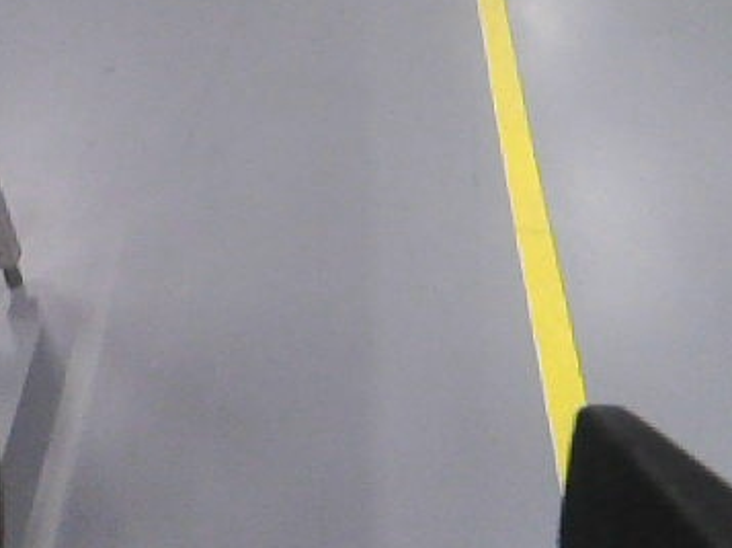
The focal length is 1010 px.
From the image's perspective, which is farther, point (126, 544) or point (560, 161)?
point (560, 161)

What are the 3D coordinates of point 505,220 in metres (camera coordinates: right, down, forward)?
(0.221, -0.086, 1.637)

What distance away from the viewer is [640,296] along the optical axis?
1524 millimetres

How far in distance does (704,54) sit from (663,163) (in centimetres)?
35.2

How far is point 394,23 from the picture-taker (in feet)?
6.71

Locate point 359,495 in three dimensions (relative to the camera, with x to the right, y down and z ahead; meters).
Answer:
(-0.009, 0.276, 1.284)

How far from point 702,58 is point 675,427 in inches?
34.46

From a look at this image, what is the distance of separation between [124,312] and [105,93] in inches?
22.54

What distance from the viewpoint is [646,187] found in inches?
66.68

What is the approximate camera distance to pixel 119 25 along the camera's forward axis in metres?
2.04

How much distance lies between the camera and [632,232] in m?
1.62

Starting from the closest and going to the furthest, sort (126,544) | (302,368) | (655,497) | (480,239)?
1. (655,497)
2. (126,544)
3. (302,368)
4. (480,239)

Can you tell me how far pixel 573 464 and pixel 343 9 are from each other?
2.05m

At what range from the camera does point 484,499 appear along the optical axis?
1.28 meters

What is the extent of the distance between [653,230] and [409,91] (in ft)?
1.72

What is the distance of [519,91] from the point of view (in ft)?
6.17

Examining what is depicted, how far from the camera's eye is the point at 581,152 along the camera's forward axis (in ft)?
5.76

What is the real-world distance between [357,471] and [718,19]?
1.27 meters

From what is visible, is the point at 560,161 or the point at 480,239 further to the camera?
the point at 560,161

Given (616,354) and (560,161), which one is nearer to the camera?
(616,354)

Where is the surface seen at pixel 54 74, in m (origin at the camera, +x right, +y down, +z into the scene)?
(-0.608, -0.388, 1.926)

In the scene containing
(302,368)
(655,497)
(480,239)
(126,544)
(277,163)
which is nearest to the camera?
(655,497)

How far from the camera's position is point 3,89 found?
1.89 metres
